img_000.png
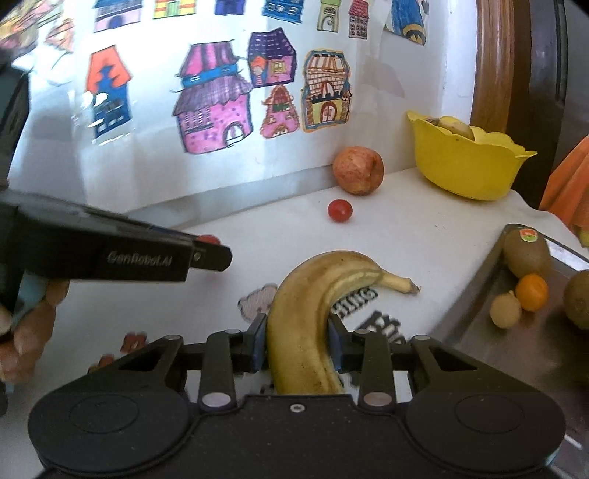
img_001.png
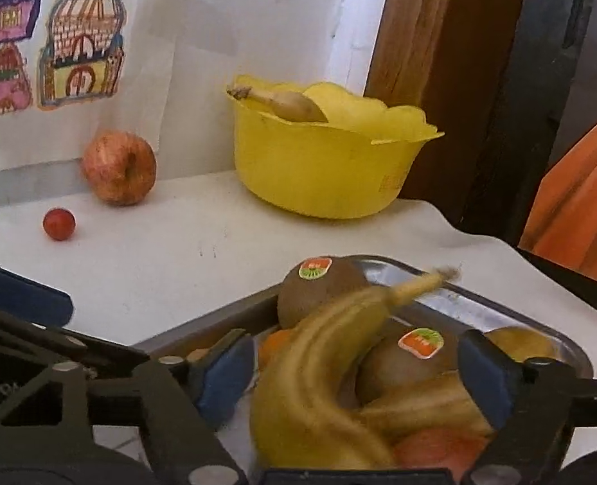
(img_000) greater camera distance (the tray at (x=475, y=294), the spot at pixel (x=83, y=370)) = tray at (x=475, y=294)
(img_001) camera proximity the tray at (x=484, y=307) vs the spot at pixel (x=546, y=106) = tray at (x=484, y=307)
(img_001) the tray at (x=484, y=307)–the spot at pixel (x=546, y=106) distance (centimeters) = 43.8
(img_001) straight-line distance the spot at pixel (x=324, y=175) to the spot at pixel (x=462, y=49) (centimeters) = 27.4
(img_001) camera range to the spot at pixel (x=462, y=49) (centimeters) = 52.1
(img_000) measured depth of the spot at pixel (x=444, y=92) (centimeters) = 42.8
